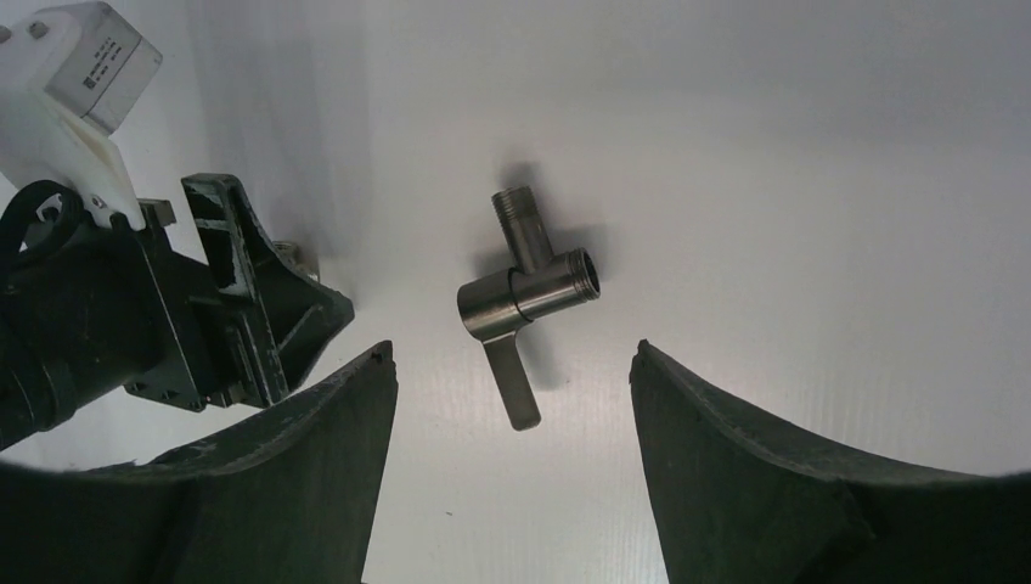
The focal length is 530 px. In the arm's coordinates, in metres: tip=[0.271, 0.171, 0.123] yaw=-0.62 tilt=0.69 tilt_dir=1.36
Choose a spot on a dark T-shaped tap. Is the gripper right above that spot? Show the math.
Dark T-shaped tap: at (525, 292)
Where the gripper would land: (582, 277)
Offset right in the picture ≈ -0.026 m
Offset up in the picture ≈ -0.009 m
Picture right, in the arm's axes = (cos(yaw), sin(yaw)) = (cos(-0.62), sin(-0.62)) = (0.814, -0.581)
Picture up, in the arm's axes = (-sin(yaw), cos(yaw)) = (0.581, 0.814)
Move = offset right * picture right + offset up * picture up = -0.026 * (0.814, -0.581) + (-0.009) * (0.581, 0.814) = (-0.026, 0.008) m
Goal = tip + move = (0.271, 0.171) + (-0.026, 0.008) = (0.245, 0.179) m
Distance to move = sqrt((-0.026)^2 + 0.008^2) = 0.027 m
Lined up (within 0.02 m)? 0.027 >= 0.02, so no
